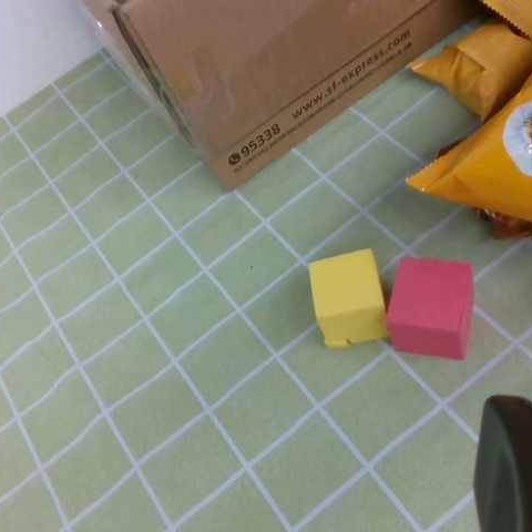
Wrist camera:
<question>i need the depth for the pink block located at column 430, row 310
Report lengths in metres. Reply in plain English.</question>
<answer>The camera is separated from the pink block located at column 430, row 310 by 0.322 m.</answer>
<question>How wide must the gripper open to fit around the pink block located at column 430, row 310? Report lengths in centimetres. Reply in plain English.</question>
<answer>The span of the pink block located at column 430, row 310 from edge to edge is 3.9 cm.</answer>
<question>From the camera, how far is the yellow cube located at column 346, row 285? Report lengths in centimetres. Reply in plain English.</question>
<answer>In camera coordinates, the yellow cube located at column 346, row 285 has a depth of 34.5 cm.</answer>
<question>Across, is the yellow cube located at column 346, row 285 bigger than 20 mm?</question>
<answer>yes</answer>
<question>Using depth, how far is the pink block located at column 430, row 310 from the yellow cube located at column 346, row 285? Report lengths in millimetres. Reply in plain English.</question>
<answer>The pink block located at column 430, row 310 and the yellow cube located at column 346, row 285 are 46 mm apart.</answer>
